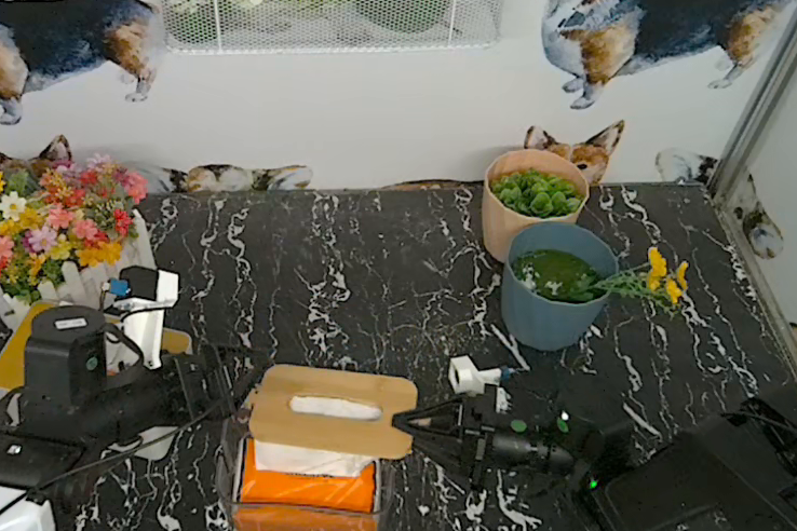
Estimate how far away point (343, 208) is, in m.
1.228
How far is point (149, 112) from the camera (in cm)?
116.2
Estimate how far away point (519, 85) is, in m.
1.139
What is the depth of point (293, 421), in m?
0.848
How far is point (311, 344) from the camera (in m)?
1.060
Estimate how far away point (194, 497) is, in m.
0.932
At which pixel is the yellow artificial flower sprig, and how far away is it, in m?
(650, 281), 0.933 m
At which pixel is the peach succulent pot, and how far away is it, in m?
(519, 188), 1.069 m
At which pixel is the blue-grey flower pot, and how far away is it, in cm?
(551, 293), 103.1 cm
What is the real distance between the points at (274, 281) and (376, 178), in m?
0.262
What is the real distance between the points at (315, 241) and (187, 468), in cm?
39.2
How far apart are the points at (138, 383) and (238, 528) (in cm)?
28.0
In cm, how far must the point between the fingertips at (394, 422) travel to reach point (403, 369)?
19.9
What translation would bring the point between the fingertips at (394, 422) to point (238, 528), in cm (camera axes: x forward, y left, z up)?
4.7, 16.8, -12.6
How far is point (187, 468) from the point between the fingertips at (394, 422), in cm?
27.1
